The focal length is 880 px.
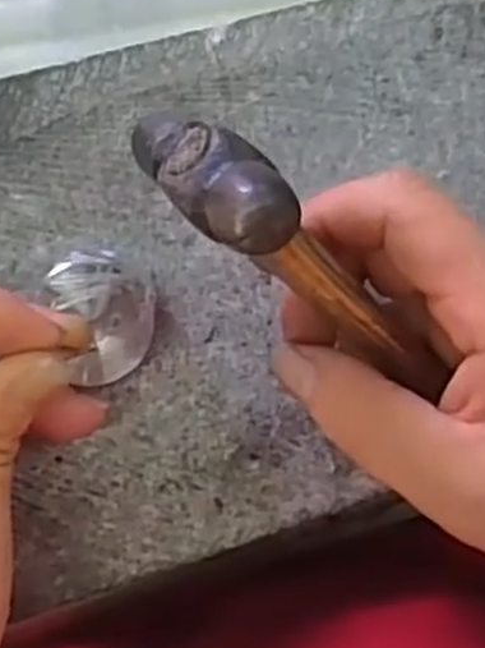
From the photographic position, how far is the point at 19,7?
28.9 centimetres

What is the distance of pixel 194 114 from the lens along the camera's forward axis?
0.250 m

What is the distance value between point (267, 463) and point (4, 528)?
9.1 cm

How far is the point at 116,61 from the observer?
244 millimetres

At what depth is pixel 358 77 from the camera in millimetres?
257

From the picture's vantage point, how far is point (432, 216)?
201 millimetres

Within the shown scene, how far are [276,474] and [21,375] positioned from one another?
0.334 feet

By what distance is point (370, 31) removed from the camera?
25.5 centimetres

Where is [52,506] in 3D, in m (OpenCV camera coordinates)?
(-0.055, 0.052, 0.263)

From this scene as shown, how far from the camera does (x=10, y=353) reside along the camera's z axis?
198 millimetres

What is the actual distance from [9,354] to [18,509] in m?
0.080

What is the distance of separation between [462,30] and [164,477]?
0.533 feet

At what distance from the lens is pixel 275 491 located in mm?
275

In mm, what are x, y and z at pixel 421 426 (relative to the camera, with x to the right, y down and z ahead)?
(43, 24, 217)

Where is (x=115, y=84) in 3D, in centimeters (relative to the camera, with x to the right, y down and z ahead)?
(-3.7, -6.9, 24.5)

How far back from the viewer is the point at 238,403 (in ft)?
0.879
